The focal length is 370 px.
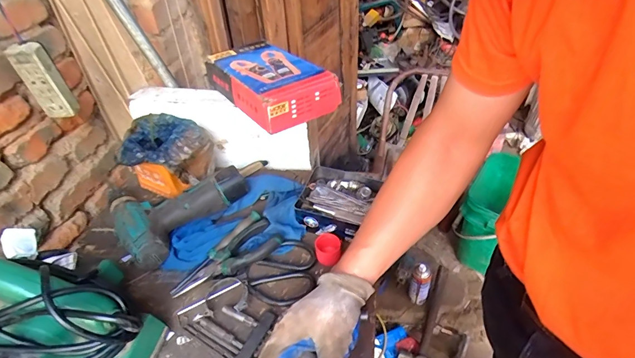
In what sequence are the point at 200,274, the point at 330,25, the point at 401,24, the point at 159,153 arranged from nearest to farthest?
1. the point at 200,274
2. the point at 159,153
3. the point at 330,25
4. the point at 401,24

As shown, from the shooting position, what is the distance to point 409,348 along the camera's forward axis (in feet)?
4.19

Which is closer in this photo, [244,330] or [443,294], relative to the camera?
[244,330]

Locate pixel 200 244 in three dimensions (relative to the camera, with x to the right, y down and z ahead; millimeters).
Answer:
(-177, 99, 562)

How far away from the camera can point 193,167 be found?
0.65 meters

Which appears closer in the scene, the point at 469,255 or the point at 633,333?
the point at 633,333

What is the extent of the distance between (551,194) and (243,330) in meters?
0.39

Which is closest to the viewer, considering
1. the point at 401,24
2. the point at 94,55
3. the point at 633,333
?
the point at 633,333

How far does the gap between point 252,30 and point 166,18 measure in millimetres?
239

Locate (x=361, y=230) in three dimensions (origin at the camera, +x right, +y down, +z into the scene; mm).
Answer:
(55, 64, 462)

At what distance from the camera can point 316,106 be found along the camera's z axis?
1.930ft

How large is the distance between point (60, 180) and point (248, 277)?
0.49m

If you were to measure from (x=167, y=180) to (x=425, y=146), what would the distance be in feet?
1.44

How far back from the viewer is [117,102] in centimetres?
85.7

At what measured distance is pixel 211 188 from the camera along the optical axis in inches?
23.45

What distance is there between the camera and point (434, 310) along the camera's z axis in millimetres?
1301

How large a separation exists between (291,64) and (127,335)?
0.46m

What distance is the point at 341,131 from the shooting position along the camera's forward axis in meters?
1.49

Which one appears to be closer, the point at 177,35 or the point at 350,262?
the point at 350,262

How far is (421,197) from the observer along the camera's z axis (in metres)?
0.44

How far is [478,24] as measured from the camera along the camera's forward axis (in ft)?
1.05

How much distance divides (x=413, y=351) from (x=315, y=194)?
37.18 inches

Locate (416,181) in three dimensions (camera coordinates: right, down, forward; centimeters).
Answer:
(11.8, 0.3, 44.1)
